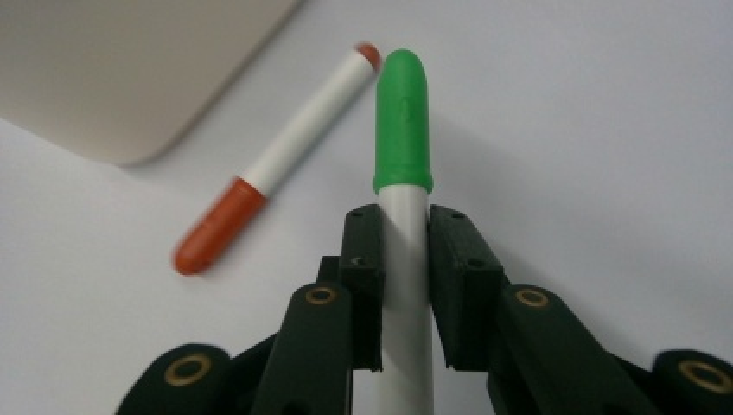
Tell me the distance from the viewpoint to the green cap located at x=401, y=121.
4.3 inches
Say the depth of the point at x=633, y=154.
5.9 inches
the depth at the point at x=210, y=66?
6.9 inches
